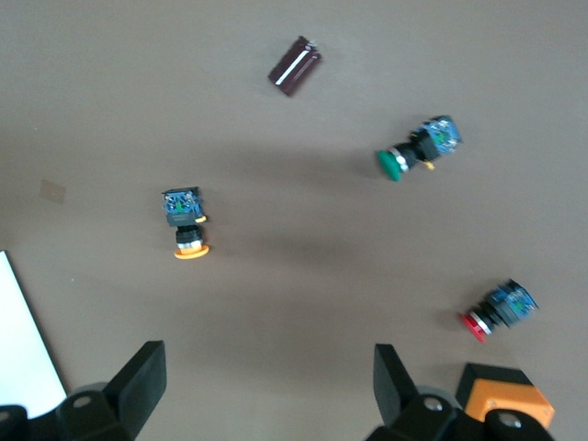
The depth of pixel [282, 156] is 39.6 cm.
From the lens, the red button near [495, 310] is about 41.6 cm away.
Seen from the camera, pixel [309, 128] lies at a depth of 38.5 cm.
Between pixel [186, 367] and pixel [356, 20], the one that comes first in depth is pixel [356, 20].
